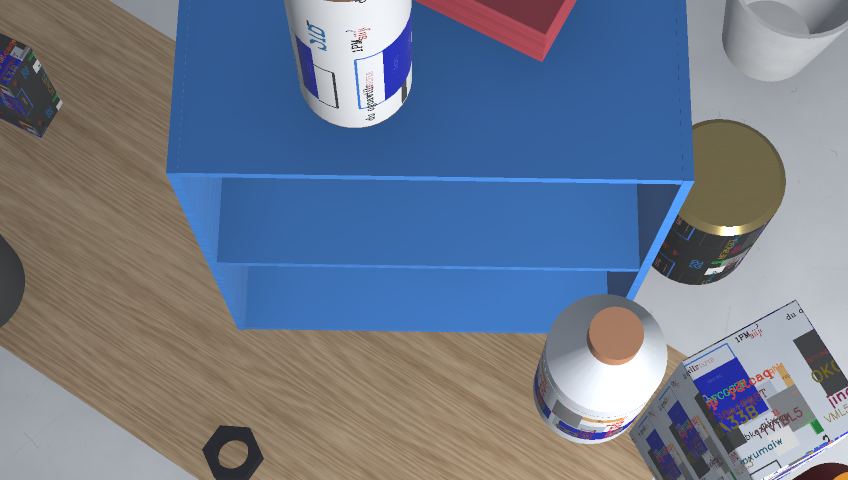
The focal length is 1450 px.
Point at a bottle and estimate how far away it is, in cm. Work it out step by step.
Pixel: (598, 368)
Edge pixels: (548, 335), (646, 402)
Apparent size = √((646 − 548)² + (402 − 335)²) = 119 px
Real size ≈ 6.7 cm
Depth = focal length × real size ÷ apparent size = 1450 × 6.7 ÷ 119 = 81.6 cm
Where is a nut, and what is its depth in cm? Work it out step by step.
Pixel: (224, 438)
Edge pixels: (208, 464), (256, 442)
Apparent size = √((256 − 208)² + (464 − 442)²) = 53 px
Real size ≈ 3.2 cm
Depth = focal length × real size ÷ apparent size = 1450 × 3.2 ÷ 53 = 87.5 cm
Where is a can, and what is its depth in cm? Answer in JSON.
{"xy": [722, 203], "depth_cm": 85.3}
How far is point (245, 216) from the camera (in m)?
0.812
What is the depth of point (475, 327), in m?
0.936
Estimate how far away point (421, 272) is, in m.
0.947
